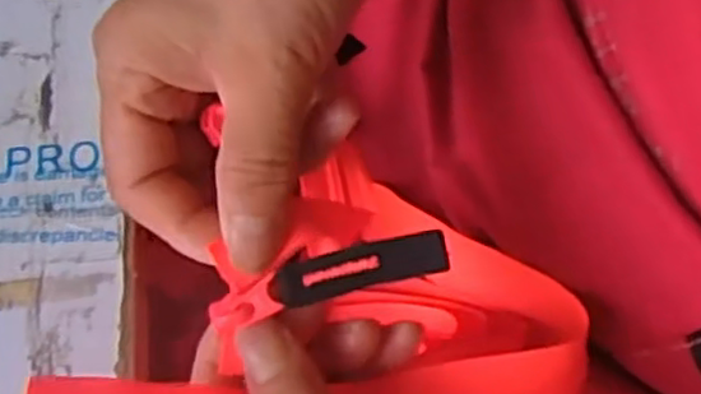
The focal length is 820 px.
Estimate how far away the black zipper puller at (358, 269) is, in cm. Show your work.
Edges: (267, 288), (446, 247)
Physical span ≈ 5.1 cm
Span in the image = sqrt((446 - 267)^2 + (288 - 247)^2) = 184 px
Depth = focal length * physical span / span in the image = 820 * 5.1 / 184 = 22.7 cm
